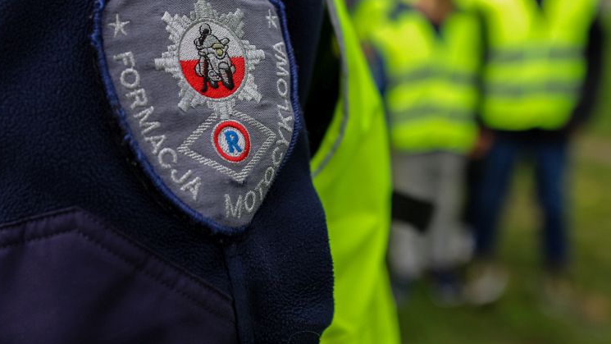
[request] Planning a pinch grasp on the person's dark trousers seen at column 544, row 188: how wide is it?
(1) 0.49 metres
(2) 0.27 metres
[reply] 2
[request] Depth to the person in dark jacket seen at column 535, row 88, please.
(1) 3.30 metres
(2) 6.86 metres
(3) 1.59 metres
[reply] 1
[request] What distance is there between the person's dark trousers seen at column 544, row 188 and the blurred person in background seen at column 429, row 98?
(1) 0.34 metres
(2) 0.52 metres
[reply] 2
